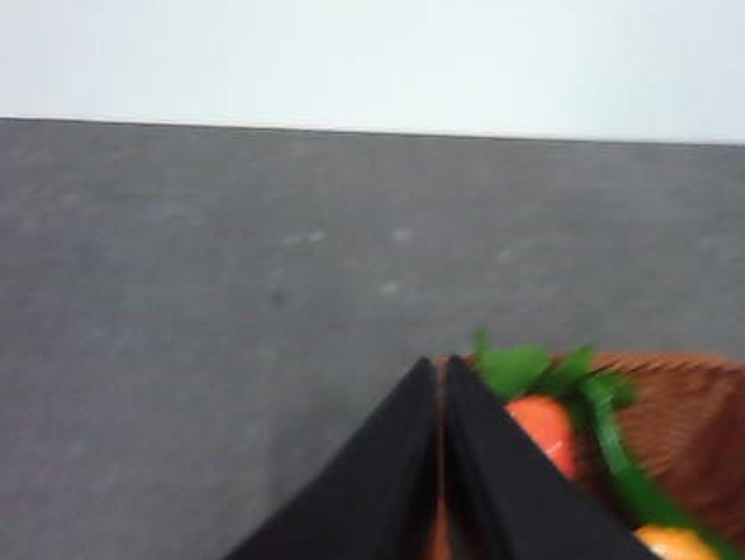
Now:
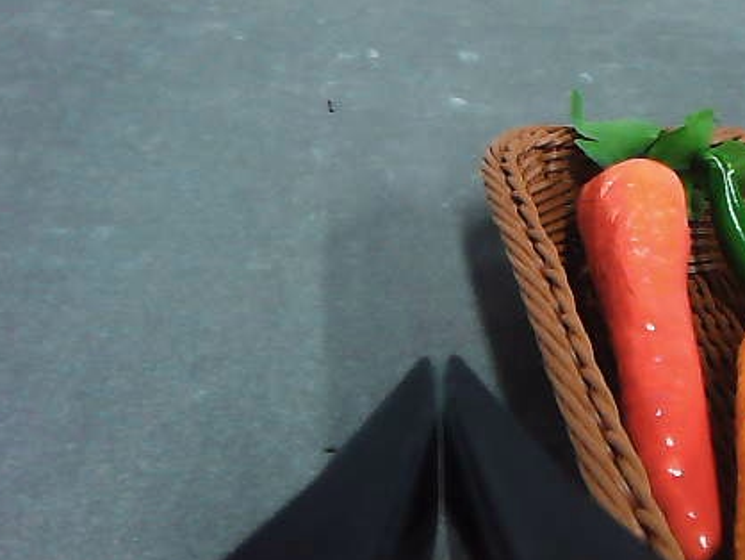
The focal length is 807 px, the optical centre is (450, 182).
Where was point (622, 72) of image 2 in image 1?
[537, 249]
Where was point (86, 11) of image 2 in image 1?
[56, 196]
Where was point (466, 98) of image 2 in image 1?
[397, 284]
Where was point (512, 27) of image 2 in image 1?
[442, 201]
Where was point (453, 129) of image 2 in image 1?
[386, 320]
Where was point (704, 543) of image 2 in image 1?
out of view
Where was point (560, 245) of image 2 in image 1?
hidden
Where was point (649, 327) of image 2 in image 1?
out of view
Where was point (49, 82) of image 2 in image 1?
[24, 282]
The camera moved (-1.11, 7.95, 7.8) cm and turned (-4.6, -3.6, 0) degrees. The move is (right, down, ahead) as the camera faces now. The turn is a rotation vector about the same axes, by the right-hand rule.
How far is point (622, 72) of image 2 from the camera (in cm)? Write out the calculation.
Same point in image 1: (537, 249)
Lens distortion: small
Without the rotation = (537, 249) rotated by (4.6, 3.6, 0) degrees = (588, 184)
Parallax in y = 184 − 72 = 112 px
Pixels from centre = 184 − 182 = 2 px
Depth = (focal length × move down − pixels from centre × move ahead) / parallax = (807 × 7.95 − 2 × 7.8) / 112 = (6415.65 − 15.6) / 112 = 6400.05 / 112 = 57.1 cm
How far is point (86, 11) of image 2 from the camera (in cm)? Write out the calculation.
Same point in image 1: (56, 196)
Lens distortion: small
Without the rotation = (56, 196) rotated by (4.6, 3.6, 0) degrees = (116, 132)
Parallax in y = 132 − 11 = 121 px
Pixels from centre = 132 − 182 = -50 px
Depth = (focal length × move down − pixels from centre × move ahead) / parallax = (807 × 7.95 − (-50) × 7.8) / 121 = (6415.65 − (-390)) / 121 = 6805.65 / 121 = 56.2 cm
